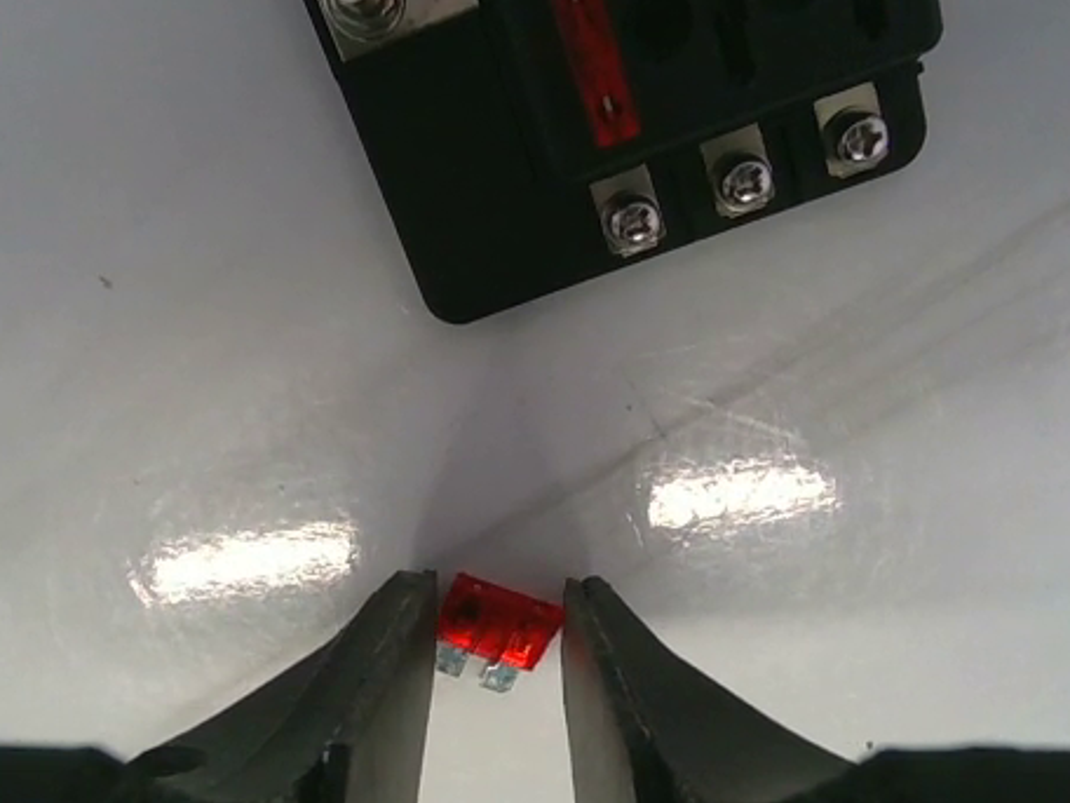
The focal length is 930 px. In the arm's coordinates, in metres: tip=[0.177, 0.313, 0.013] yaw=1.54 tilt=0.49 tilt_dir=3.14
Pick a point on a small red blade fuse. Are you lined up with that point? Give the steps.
Small red blade fuse: at (496, 630)
Going straight down, the gripper lands at: (480, 596)
Error right in the image ≈ 0.002 m
Error up in the image ≈ -0.005 m
Image right, in the arm's axes = (cos(yaw), sin(yaw)) = (cos(1.54), sin(1.54)) = (0.031, 1.000)
Image up, in the arm's axes = (-sin(yaw), cos(yaw)) = (-1.000, 0.031)
Move = error right × image right + error up × image up = 0.002 × (0.031, 1.000) + (-0.005) × (-1.000, 0.031) = (0.005, 0.002) m
Goal = tip + move = (0.177, 0.313) + (0.005, 0.002) = (0.182, 0.315) m
Length of the move = √(0.005² + 0.002²) = 0.005 m
Lined up (within 0.02 m)? 0.005 < 0.02, so yes
